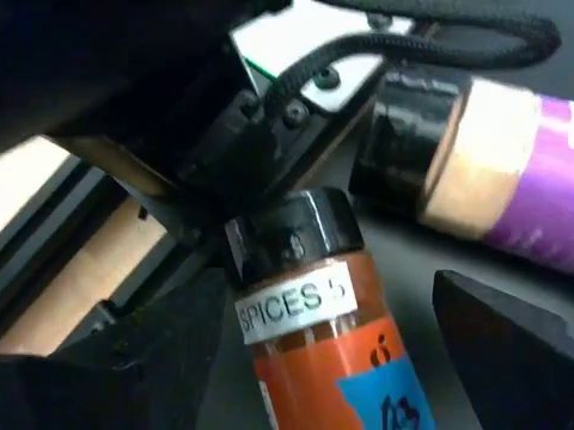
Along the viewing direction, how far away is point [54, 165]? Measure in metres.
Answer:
Close to 0.083 metres.
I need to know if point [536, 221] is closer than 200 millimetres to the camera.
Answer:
Yes.
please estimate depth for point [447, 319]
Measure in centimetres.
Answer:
About 9.2 centimetres from the camera.
